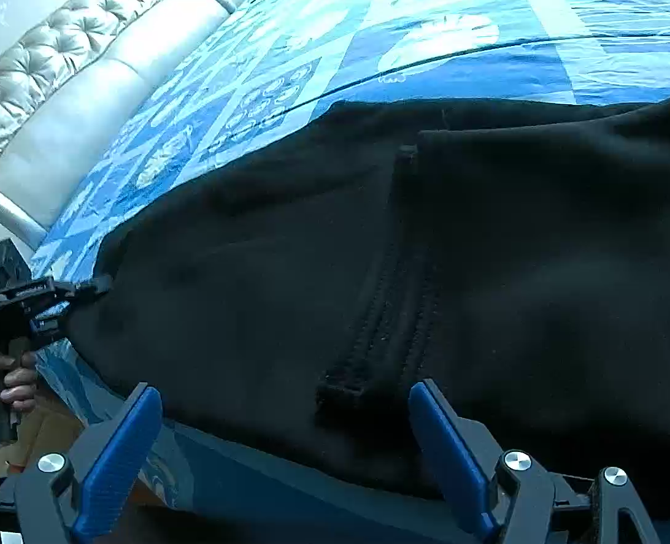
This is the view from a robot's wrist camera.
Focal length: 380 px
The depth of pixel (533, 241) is 13 cm.
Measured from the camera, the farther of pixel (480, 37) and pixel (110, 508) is pixel (480, 37).
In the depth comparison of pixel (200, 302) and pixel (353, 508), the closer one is pixel (353, 508).
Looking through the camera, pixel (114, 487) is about 7 cm away.
